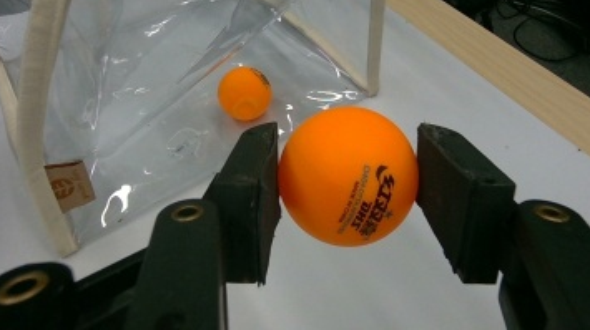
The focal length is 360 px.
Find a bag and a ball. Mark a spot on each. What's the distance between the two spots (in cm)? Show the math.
Bag: pixel (112, 60), depth ≈ 31.5 cm
Ball: pixel (346, 168), depth ≈ 7.9 cm
Difference in the image plane ≈ 20.0 cm
Depth difference = 31.5 - 7.9 = 23.6 cm
Distance = sqrt(difference in the image plane^2 + depth difference^2) = sqrt(20.0^2 + 23.6^2) = 30.9 cm
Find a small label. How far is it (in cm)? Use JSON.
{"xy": [68, 176], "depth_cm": 19.5}
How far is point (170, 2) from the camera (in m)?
0.376
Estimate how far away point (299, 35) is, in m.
0.357
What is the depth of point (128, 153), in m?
0.257
